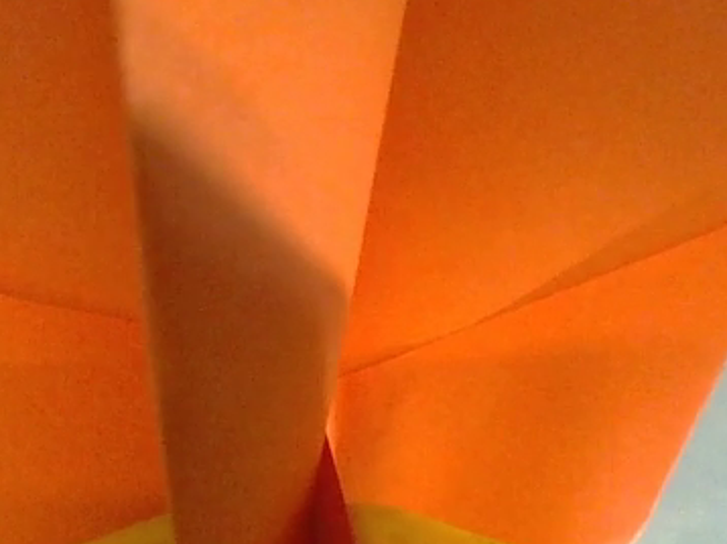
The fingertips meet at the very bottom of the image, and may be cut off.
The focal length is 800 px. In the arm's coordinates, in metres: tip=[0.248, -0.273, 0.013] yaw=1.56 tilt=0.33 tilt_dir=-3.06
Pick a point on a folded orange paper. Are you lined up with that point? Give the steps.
Folded orange paper: pixel (537, 145)
Spot straight below the gripper: (286, 541)
Error right in the image ≈ 0.027 m
Error up in the image ≈ 0.045 m
Image right, in the arm's axes = (cos(yaw), sin(yaw)) = (cos(1.56), sin(1.56)) = (0.011, 1.000)
Image up, in the arm's axes = (-sin(yaw), cos(yaw)) = (-1.000, 0.011)
Move = error right × image right + error up × image up = 0.027 × (0.011, 1.000) + 0.045 × (-1.000, 0.011) = (-0.045, 0.027) m
New position = tip + move = (0.248, -0.273) + (-0.045, 0.027) = (0.203, -0.246) m
Distance to move = √((-0.045)² + 0.027²) = 0.052 m
Lined up (within 0.02 m)? 0.052 ≥ 0.02, so no
